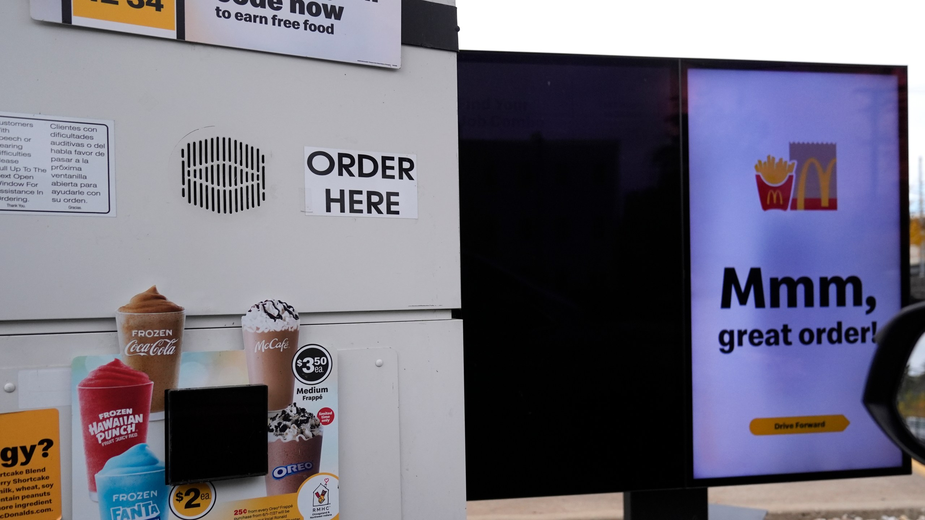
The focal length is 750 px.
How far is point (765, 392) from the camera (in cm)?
224.6
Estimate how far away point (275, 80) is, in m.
1.31
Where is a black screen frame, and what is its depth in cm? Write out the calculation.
Location: (684, 229)
Edges: (691, 58), (787, 480)
Size in pixels = sqrt((787 - 691)**2 + (480 - 58)**2) = 433 px
Actual size ~ 127.9 cm
Depth = focal length * actual size / size in pixels = 750 * 127.9 / 433 = 221.5 cm
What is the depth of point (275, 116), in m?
1.31
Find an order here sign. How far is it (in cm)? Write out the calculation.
Location: (360, 183)
Edges: (305, 178), (416, 188)
Size in pixels = sqrt((416 - 305)**2 + (188 - 178)**2) = 111 px
Actual size ~ 20.2 cm
Depth = focal length * actual size / size in pixels = 750 * 20.2 / 111 = 136.5 cm
